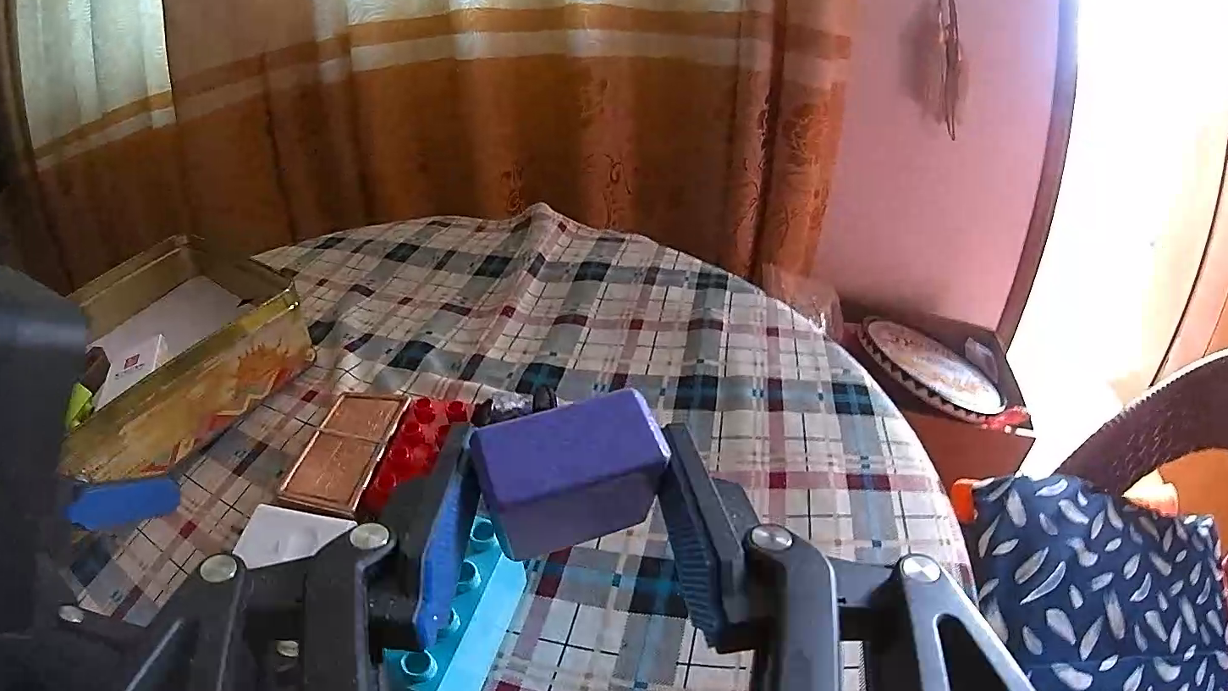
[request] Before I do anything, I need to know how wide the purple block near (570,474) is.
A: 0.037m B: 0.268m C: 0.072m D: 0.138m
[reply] A
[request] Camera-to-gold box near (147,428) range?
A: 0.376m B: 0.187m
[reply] B
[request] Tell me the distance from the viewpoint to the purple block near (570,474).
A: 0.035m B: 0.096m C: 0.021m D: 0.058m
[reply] B
